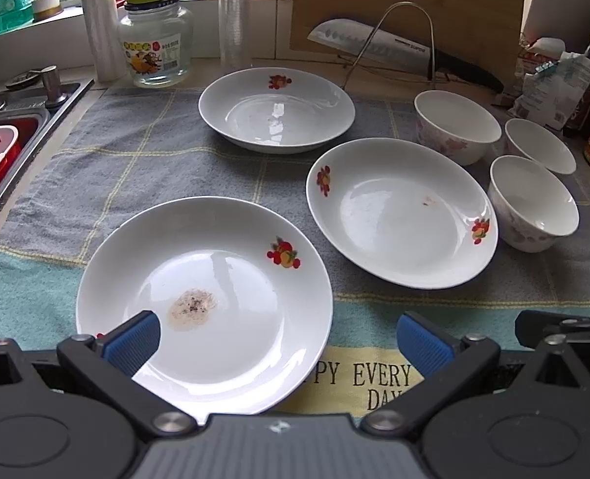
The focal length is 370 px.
Which sits closer to the camera, the stained plate at (206, 304) or the spot at pixel (399, 259), in this frame? Reply in plain English.
In the comparison between the stained plate at (206, 304) and the spot at pixel (399, 259), the closer to the camera is the stained plate at (206, 304).
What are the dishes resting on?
They are resting on a cloth spread over a kitchen counter.
The spot at pixel (542, 158) and the spot at pixel (263, 354): which of them is farther from the lens? Reply in plain English.
Comparing the spot at pixel (263, 354) and the spot at pixel (542, 158), the more distant object is the spot at pixel (542, 158).
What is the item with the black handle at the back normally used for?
It is normally used for cutting and chopping food.
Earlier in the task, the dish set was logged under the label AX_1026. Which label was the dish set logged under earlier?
The dish set was logged under the label AX_1026.
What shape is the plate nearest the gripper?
Round
Find the depth of the towel at (147, 164). (in m) Reply in plain English.
From the viewpoint of this photo, the towel at (147, 164) is 0.364 m away.
